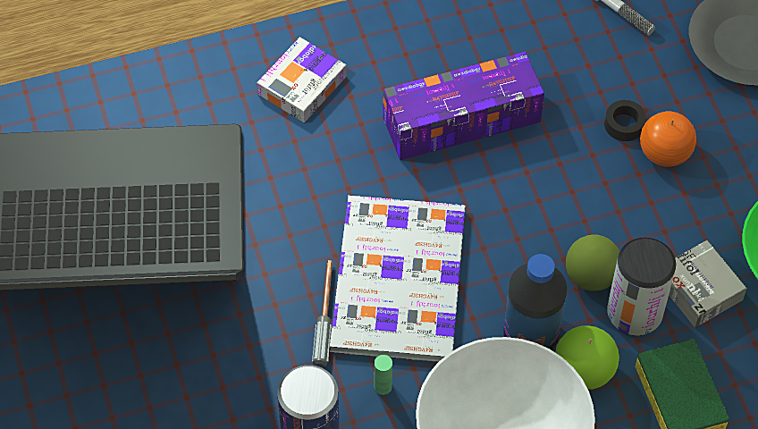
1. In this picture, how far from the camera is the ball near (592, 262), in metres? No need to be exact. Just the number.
2.2
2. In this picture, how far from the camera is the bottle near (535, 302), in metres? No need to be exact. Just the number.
2.1
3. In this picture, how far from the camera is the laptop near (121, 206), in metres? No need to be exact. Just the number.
2.3
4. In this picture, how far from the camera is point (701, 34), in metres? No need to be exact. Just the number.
2.5
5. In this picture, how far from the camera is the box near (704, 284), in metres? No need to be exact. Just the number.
2.3
